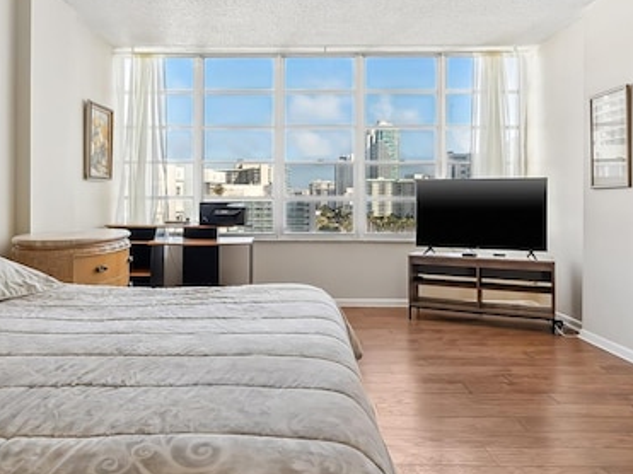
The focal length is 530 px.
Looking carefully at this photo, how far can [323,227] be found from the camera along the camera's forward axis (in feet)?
18.1

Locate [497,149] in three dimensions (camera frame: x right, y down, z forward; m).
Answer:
(1.79, -0.89, 5.34)

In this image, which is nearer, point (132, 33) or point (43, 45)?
point (43, 45)

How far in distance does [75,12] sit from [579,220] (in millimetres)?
4546

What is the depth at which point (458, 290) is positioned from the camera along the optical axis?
16.1 feet

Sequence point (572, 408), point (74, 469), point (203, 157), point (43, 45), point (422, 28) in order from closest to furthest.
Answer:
point (74, 469), point (572, 408), point (43, 45), point (422, 28), point (203, 157)

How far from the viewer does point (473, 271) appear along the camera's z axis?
4.87 metres

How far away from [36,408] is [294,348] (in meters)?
0.64

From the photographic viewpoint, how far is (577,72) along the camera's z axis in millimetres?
4563

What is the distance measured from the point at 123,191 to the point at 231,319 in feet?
12.9

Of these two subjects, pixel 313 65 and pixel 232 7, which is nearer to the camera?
pixel 232 7

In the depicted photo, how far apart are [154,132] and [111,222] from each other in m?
1.02

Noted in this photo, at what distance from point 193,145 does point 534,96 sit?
137 inches

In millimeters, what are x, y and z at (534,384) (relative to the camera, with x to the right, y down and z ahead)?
(1288, 868, 3298)

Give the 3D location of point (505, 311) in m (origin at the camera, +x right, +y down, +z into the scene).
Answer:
(1.62, 0.63, 4.71)

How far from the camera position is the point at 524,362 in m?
3.74

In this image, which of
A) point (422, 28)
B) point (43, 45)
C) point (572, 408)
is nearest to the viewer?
point (572, 408)

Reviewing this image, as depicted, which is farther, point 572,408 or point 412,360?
point 412,360

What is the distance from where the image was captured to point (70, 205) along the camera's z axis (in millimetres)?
4134

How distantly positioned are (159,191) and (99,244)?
2323 mm

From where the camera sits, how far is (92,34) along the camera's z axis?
4.55 meters

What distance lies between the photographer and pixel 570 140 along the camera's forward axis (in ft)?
15.5

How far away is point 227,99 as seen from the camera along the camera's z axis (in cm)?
538
